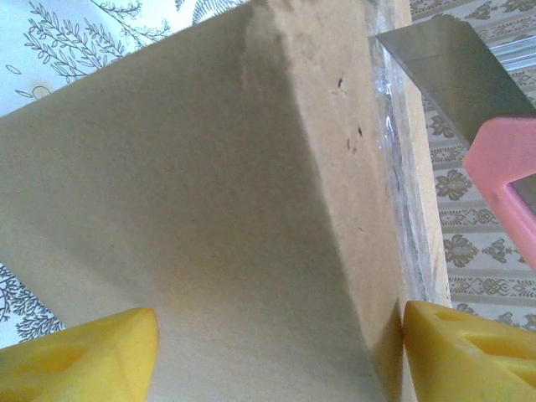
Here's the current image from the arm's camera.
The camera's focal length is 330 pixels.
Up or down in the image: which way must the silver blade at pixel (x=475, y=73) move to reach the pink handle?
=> down
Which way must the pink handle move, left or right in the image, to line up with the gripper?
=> left
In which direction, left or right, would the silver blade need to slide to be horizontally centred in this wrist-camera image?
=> left
